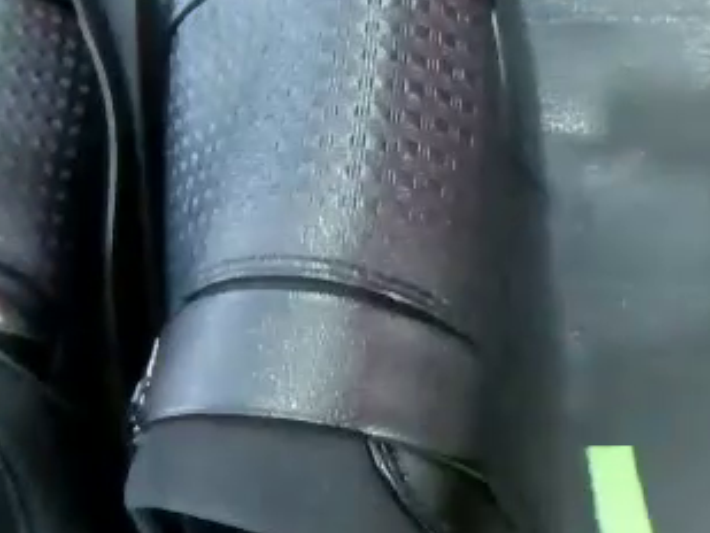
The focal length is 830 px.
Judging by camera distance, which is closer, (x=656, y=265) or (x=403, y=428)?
(x=403, y=428)

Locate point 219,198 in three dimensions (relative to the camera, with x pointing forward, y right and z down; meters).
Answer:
(0.158, -0.026, -0.013)

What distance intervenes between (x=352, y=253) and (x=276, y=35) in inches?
2.03

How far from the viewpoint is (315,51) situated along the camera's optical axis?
15.8cm

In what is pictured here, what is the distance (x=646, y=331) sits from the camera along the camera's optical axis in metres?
0.192

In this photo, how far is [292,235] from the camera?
0.477 feet

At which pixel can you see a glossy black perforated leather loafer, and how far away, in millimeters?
(332, 240), 144 millimeters

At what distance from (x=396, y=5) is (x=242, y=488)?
0.093m

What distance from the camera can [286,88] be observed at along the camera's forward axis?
0.159 meters

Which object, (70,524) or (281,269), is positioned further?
(70,524)

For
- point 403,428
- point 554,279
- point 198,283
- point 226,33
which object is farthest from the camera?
point 554,279

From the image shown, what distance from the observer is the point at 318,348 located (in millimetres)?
136

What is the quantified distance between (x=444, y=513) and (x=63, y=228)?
0.441 feet

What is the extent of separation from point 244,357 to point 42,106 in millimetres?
118

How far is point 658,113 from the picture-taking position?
7.08 inches

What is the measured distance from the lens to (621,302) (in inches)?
7.59

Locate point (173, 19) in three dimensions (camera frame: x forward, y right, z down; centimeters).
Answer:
(19.6, -4.5, -6.0)

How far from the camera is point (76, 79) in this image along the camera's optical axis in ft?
0.732
